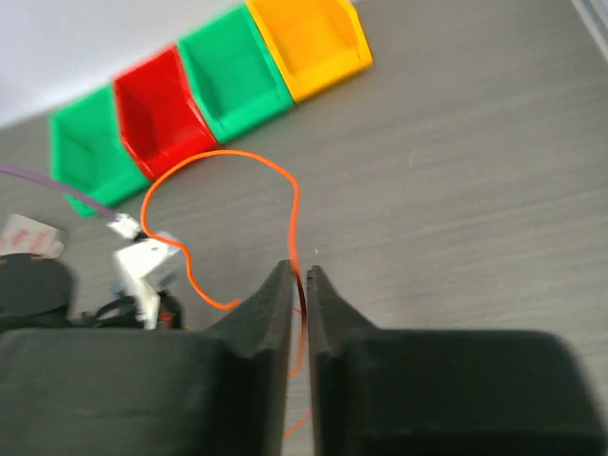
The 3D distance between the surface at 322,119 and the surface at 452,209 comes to 219 millimetres.
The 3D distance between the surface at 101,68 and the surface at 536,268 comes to 786 millimetres.
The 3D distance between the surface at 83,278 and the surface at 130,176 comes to 167 millimetres.
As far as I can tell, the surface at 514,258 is 384 millimetres from the camera.
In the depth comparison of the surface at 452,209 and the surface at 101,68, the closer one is the surface at 452,209.
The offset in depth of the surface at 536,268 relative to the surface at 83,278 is -177 millimetres.
